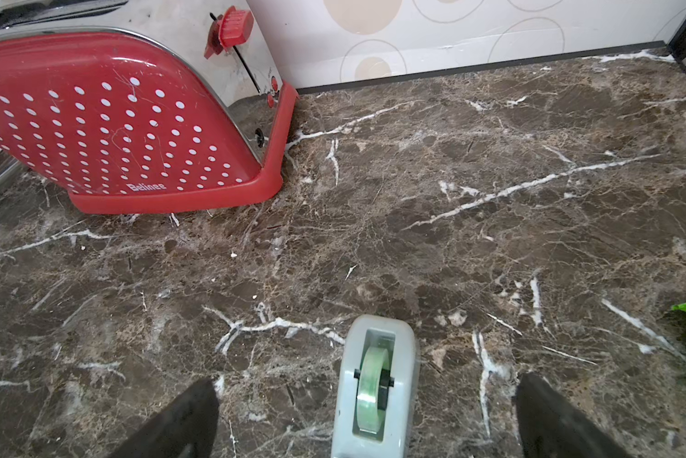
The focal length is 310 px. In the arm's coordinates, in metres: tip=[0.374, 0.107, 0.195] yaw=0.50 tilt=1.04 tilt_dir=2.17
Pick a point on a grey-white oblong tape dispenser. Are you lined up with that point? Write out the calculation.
Grey-white oblong tape dispenser: pixel (373, 401)
Where the gripper would land if lowered vertically: (399, 413)
Error right in the picture ≈ -0.015 m
Error up in the picture ≈ 0.005 m
Picture right, in the arm's axes = (cos(yaw), sin(yaw)) = (cos(0.50), sin(0.50)) = (0.878, 0.479)
Picture up, in the arm's axes = (-sin(yaw), cos(yaw)) = (-0.479, 0.878)
Move = error right × picture right + error up × picture up = -0.015 × (0.878, 0.479) + 0.005 × (-0.479, 0.878) = (-0.016, -0.003) m
Goal = tip + move = (0.374, 0.107) + (-0.016, -0.003) = (0.358, 0.104) m
Distance to move = √((-0.016)² + (-0.003)²) = 0.016 m
Lined up (within 0.02 m)? 0.016 < 0.02, so yes
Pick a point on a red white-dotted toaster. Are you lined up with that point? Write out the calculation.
Red white-dotted toaster: pixel (109, 126)
Where the gripper would land if lowered vertically: (399, 413)
Error right in the picture ≈ -0.238 m
Error up in the picture ≈ 0.197 m
Picture right, in the arm's axes = (cos(yaw), sin(yaw)) = (cos(0.50), sin(0.50)) = (0.878, 0.479)
Picture up, in the arm's axes = (-sin(yaw), cos(yaw)) = (-0.479, 0.878)
Move = error right × picture right + error up × picture up = -0.238 × (0.878, 0.479) + 0.197 × (-0.479, 0.878) = (-0.303, 0.059) m
Goal = tip + move = (0.374, 0.107) + (-0.303, 0.059) = (0.071, 0.166) m
Distance to move = √((-0.303)² + 0.059²) = 0.309 m
Lined up (within 0.02 m)? 0.309 ≥ 0.02, so no
